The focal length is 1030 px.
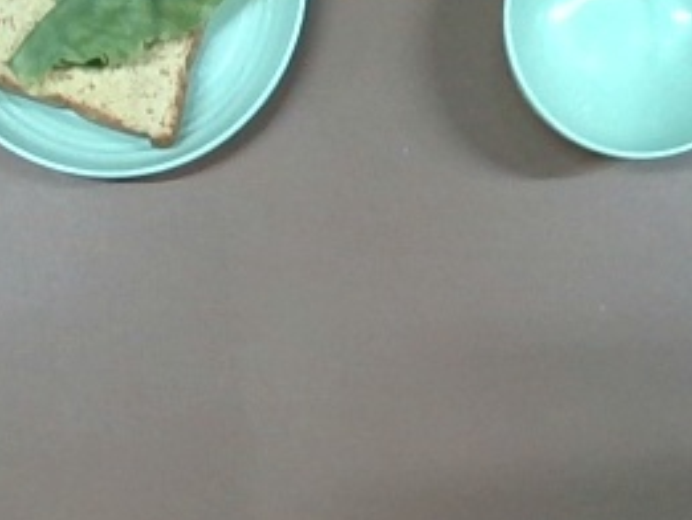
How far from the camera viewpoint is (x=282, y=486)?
552 millimetres

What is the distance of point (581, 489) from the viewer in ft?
1.855

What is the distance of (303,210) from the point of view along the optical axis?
0.556 m

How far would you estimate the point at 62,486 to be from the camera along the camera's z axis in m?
0.542

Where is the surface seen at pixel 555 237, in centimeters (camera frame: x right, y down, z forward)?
(11.2, -1.1, 56.7)

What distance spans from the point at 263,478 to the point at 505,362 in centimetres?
14.6

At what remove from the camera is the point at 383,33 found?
561 mm

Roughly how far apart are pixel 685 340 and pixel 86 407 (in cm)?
32.8

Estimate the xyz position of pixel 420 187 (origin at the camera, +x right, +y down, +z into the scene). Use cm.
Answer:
(3.9, -3.7, 56.2)

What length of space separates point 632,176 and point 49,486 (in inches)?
14.05

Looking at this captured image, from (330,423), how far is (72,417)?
0.140 meters

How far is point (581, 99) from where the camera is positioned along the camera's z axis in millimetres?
553

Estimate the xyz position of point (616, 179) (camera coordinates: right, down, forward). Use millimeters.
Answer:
(144, -41, 570)

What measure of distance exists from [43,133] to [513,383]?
282 millimetres

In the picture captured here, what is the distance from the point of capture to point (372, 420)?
557 mm

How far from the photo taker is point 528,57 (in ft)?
1.773

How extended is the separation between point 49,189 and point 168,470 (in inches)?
6.43

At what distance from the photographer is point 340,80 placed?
559 mm
